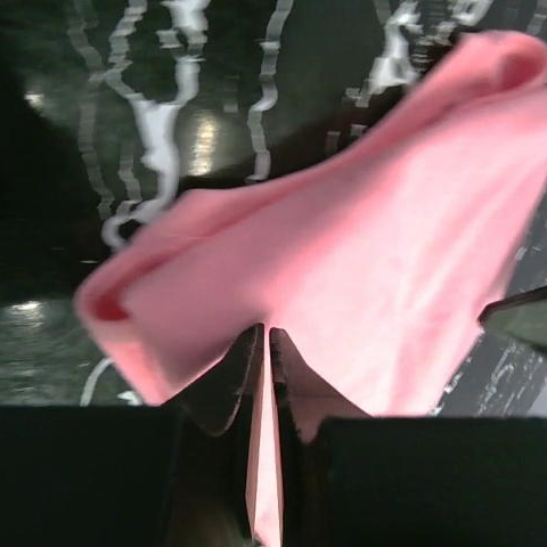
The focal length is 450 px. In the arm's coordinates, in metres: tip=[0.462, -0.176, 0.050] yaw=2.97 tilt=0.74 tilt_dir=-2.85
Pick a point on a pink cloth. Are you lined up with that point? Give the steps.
Pink cloth: at (373, 253)
Going straight down, the gripper lands at: (249, 321)
Offset right in the image ~ 0.065 m
Offset up in the image ~ 0.006 m
Image right, in the arm's axes = (cos(yaw), sin(yaw)) = (cos(2.97), sin(2.97)) = (-0.985, 0.171)
Image up, in the arm's axes = (-sin(yaw), cos(yaw)) = (-0.171, -0.985)
Move = offset right * image right + offset up * image up = 0.065 * (-0.985, 0.171) + 0.006 * (-0.171, -0.985) = (-0.065, 0.005) m
Target = tip + move = (0.462, -0.176) + (-0.065, 0.005) = (0.397, -0.171) m
Distance to move = sqrt((-0.065)**2 + 0.005**2) = 0.065 m
Lined up (within 0.02 m)? 0.065 >= 0.02, so no
